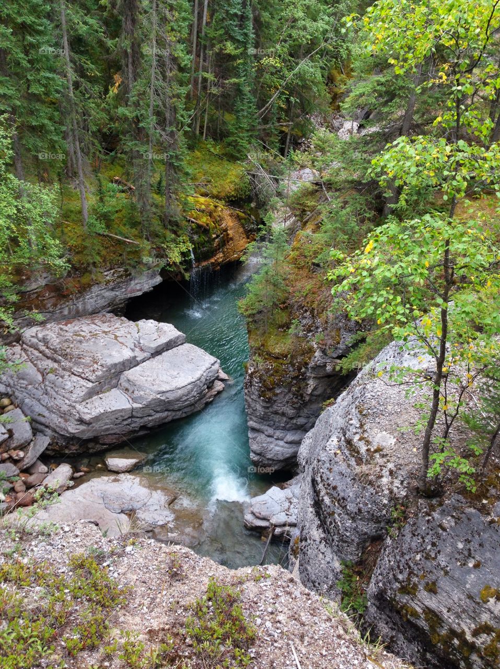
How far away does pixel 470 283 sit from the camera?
4879mm

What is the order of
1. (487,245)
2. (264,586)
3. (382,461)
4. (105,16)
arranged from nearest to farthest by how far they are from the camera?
(487,245), (264,586), (382,461), (105,16)

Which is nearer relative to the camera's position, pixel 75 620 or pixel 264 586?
pixel 75 620

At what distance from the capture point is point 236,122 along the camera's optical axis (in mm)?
26344

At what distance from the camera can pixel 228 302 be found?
24.4 metres

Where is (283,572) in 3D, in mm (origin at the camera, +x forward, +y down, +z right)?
(6379, 4122, 580)

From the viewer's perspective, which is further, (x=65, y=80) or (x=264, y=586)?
(x=65, y=80)

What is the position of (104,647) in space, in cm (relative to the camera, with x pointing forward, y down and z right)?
(443, 378, -176)

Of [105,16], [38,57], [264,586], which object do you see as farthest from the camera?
[105,16]

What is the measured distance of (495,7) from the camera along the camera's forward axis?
371 cm

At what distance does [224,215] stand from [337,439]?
780 inches

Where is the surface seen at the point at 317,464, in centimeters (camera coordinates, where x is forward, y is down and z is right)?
(818, 289, 151)

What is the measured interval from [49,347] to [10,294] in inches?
101

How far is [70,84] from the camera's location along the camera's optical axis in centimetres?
1505

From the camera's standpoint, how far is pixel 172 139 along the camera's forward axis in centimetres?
1847

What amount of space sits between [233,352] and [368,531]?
1444 cm

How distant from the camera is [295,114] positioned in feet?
96.6

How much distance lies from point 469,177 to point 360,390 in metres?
5.40

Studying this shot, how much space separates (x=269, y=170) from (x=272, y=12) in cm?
1256

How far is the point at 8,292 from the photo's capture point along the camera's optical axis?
1423 cm

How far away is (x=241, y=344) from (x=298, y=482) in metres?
9.68

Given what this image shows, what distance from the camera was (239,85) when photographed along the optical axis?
25.2m
